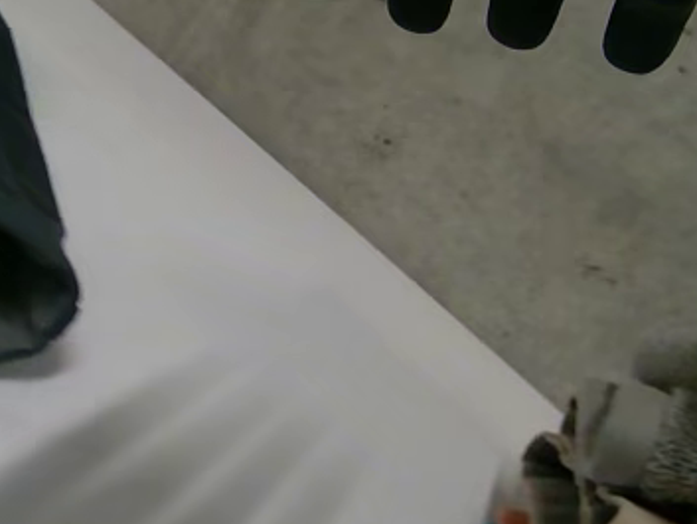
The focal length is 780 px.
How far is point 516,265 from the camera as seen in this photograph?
0.675m

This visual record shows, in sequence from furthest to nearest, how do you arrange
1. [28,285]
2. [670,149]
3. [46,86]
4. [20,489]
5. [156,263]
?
1. [670,149]
2. [46,86]
3. [156,263]
4. [28,285]
5. [20,489]

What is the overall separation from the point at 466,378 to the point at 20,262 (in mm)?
369

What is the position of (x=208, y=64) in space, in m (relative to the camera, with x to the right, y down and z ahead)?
(-0.131, -0.183, 0.725)

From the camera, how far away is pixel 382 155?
2.271ft

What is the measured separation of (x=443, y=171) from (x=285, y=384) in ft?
1.135

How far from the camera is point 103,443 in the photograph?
262mm

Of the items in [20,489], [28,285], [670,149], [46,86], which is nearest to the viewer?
[20,489]

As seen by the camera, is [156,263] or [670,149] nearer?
[156,263]

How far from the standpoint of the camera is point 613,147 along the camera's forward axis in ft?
2.100

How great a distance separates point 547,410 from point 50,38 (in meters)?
0.488

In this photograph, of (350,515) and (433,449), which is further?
(433,449)

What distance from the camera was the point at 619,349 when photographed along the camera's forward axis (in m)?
0.661

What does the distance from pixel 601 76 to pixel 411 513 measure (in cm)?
41.1

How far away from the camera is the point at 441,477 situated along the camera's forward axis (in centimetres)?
41.7

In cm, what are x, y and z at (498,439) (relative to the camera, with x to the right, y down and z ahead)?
(9.9, 11.8, 52.0)

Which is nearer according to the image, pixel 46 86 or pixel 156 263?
pixel 156 263

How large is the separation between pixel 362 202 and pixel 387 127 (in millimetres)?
69

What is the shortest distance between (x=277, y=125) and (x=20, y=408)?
49.9 centimetres

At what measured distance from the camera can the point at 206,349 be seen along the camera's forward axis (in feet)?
1.177

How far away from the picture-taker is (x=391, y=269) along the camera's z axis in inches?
26.84

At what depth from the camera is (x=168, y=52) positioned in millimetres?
734

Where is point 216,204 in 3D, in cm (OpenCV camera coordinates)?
(-8.8, -3.8, 51.5)
